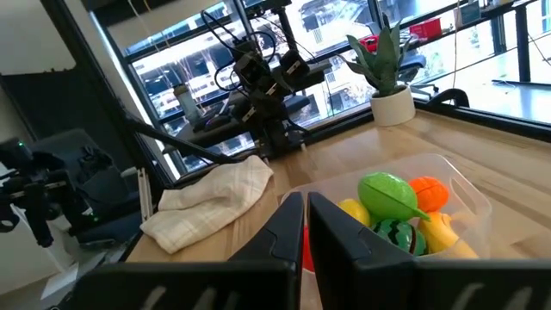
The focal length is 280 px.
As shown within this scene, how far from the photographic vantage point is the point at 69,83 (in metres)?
2.955

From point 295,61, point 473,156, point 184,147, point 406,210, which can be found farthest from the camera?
point 184,147

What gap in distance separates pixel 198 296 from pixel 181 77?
3.811 metres

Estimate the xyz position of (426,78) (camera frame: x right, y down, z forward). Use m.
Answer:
(1.804, -0.956, 3.464)

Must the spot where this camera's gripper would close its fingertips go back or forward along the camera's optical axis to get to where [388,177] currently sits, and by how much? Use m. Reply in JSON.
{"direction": "forward", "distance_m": 0.195}

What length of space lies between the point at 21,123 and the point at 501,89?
4922 millimetres

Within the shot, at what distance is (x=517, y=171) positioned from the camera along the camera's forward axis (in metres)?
0.376

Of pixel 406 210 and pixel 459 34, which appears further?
pixel 459 34

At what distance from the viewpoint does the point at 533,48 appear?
2.900 m

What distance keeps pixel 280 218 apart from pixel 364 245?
2.5 cm

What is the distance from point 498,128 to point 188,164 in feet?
2.707

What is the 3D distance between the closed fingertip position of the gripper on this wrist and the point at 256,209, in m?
0.451

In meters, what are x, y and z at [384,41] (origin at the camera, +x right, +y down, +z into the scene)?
(0.243, -0.269, 0.659)

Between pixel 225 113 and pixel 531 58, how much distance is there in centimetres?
340.7

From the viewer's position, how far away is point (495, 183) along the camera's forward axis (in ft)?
1.215

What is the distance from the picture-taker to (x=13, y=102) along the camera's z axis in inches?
96.55

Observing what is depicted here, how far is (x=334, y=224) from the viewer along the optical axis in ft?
0.254

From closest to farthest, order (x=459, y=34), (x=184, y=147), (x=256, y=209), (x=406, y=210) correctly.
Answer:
(x=406, y=210) → (x=256, y=209) → (x=184, y=147) → (x=459, y=34)

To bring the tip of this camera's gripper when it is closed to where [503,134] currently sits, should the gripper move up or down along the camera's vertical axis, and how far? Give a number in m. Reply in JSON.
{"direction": "up", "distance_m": 0.055}

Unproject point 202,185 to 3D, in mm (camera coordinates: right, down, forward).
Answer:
(-186, 70, 662)

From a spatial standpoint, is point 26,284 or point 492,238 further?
point 26,284

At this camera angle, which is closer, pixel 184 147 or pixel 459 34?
pixel 184 147

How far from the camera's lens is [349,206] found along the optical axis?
308 mm

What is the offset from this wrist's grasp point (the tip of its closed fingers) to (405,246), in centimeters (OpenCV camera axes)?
(10.2, 6.4, 14.4)

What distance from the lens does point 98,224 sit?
82.5 centimetres

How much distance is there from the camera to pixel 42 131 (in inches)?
101.82

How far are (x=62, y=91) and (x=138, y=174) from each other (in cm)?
290.9
